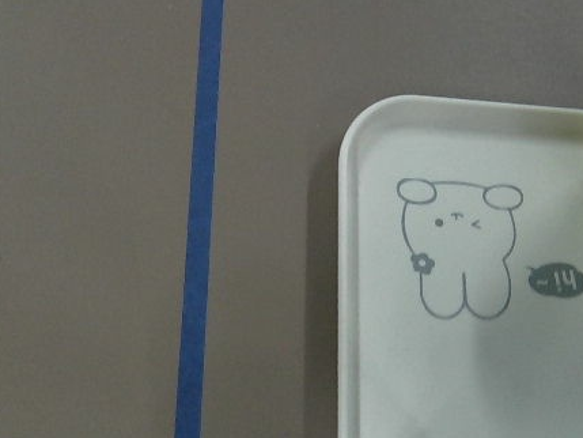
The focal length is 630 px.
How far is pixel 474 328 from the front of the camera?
0.275 metres

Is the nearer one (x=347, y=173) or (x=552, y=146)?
(x=347, y=173)

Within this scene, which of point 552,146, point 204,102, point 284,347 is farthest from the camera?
point 552,146

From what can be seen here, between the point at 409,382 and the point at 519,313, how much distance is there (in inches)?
2.35

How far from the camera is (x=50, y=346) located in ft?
0.806

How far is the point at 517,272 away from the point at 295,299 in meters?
0.101

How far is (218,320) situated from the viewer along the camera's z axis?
0.849 ft

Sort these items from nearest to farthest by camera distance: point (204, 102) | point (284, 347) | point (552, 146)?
1. point (284, 347)
2. point (204, 102)
3. point (552, 146)

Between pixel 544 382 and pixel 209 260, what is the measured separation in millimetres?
153

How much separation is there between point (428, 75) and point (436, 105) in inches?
0.96

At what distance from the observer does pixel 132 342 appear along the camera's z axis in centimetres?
25.1

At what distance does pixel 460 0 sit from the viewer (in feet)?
1.040

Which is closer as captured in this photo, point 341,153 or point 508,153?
point 341,153

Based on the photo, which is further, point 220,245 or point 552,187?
point 552,187

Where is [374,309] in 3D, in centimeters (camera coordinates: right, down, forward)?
(3.5, 3.8, 26.8)

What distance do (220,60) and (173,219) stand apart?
78mm

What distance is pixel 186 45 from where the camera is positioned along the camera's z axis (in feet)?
0.938

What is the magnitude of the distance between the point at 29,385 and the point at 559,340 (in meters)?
0.222

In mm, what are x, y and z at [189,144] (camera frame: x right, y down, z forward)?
(-45, -32, 275)

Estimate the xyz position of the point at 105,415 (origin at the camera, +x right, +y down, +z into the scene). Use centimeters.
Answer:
(-7.2, 7.6, 24.3)

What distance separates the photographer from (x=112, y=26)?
282 millimetres

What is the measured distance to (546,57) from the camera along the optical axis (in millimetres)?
318

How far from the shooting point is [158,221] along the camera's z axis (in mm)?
264
